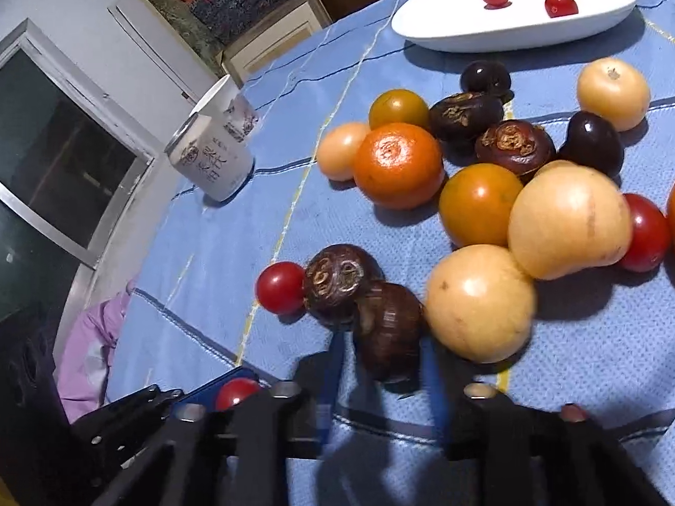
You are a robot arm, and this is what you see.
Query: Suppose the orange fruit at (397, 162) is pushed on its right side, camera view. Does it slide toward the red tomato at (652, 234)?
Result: no
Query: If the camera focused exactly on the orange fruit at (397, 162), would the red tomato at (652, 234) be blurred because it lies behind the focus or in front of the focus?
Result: in front of the focus
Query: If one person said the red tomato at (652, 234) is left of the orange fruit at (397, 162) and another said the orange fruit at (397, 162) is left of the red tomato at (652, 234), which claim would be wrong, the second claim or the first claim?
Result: the first claim
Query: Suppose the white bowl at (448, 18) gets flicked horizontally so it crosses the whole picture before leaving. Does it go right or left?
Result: left
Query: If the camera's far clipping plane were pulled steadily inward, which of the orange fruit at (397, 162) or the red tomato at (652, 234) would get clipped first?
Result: the orange fruit
